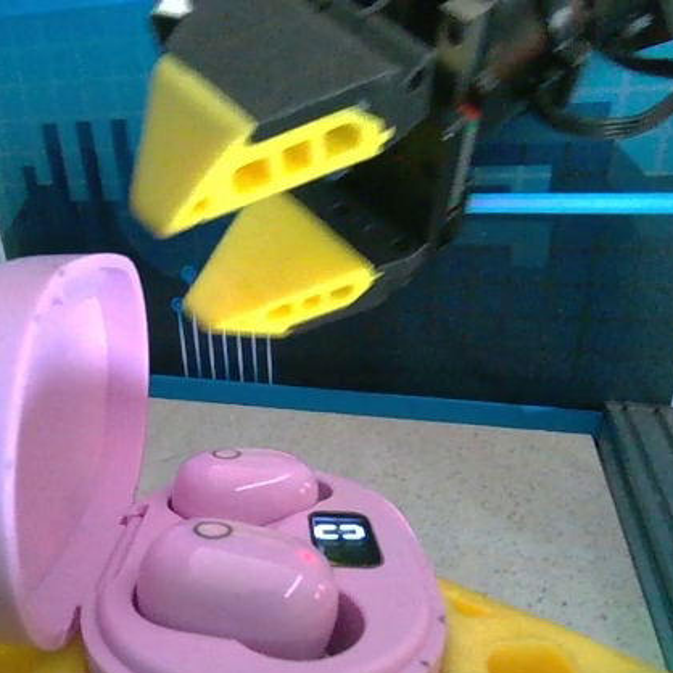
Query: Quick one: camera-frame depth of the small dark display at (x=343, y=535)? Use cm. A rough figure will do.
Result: 8 cm
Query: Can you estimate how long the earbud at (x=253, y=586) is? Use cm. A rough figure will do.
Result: 2 cm
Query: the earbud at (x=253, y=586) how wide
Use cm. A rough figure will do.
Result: 1 cm
